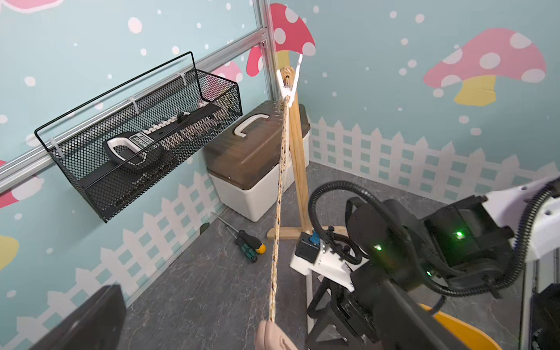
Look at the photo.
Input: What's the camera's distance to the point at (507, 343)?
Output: 21.7 in
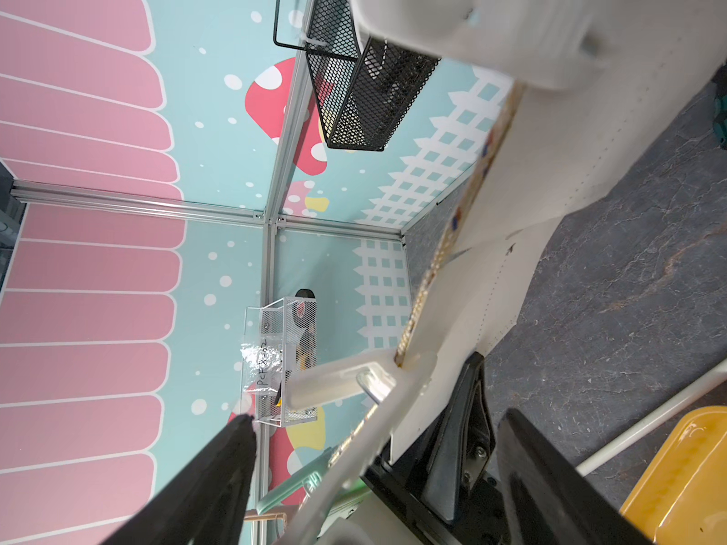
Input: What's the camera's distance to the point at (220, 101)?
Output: 21.5 in
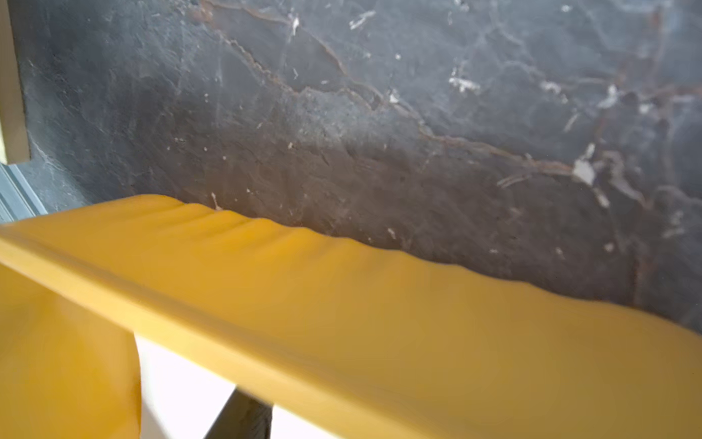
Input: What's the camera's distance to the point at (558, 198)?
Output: 3.3 in
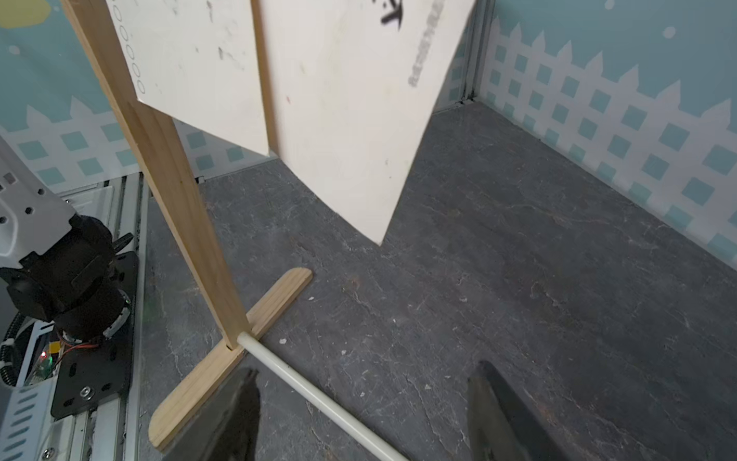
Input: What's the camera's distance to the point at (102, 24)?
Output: 6.7 in
